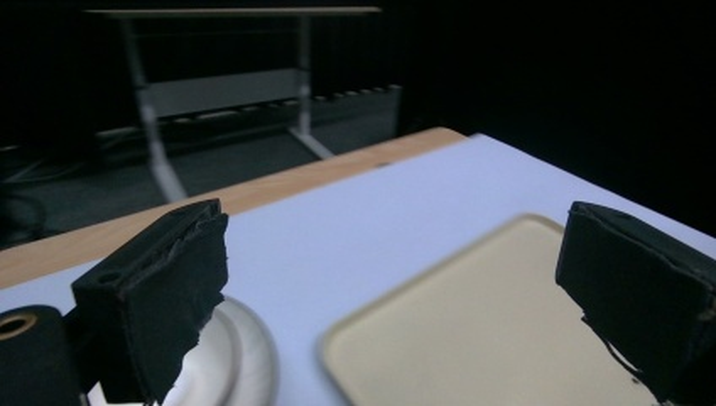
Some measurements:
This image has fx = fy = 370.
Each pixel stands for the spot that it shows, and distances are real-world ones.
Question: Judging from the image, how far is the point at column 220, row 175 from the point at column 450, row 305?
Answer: 59.1 inches.

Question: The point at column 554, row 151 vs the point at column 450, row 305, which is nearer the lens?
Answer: The point at column 450, row 305.

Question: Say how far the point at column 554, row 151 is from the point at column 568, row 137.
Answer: 2.3 inches.

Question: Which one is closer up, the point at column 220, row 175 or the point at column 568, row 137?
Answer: The point at column 568, row 137.

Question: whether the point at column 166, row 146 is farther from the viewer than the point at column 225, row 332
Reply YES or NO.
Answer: YES.

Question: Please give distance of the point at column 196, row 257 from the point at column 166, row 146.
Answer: 79.8 inches.

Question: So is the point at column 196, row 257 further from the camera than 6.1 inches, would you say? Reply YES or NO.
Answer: NO.

